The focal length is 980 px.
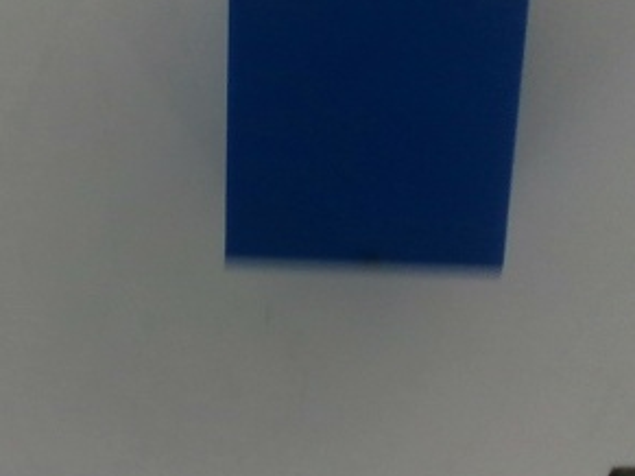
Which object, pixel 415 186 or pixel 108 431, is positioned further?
pixel 108 431

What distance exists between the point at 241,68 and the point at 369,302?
3.04 inches

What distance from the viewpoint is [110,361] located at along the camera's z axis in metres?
0.231

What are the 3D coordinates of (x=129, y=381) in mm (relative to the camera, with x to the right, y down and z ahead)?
(-45, 34, 232)

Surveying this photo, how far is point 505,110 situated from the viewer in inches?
6.85

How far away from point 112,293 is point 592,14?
12.2cm

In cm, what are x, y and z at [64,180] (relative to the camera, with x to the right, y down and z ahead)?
(-5.8, -1.3, 22.3)

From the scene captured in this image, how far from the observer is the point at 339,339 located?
23.0 centimetres

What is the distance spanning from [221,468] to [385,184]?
96 millimetres

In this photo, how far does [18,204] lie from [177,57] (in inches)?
1.97

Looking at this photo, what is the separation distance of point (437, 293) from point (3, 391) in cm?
10.6

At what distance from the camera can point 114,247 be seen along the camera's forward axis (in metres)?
0.226

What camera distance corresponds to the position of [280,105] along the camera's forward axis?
0.172 m

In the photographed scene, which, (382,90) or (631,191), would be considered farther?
(631,191)

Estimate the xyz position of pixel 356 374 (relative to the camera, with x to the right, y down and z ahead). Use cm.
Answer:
(0.9, 3.2, 23.2)

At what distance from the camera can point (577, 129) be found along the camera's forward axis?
0.222 m

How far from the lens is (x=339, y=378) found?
232mm

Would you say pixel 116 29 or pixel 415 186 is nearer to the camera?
pixel 415 186

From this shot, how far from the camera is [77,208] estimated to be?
0.224 m

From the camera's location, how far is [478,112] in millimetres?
174

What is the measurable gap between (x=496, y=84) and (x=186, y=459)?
0.389 ft
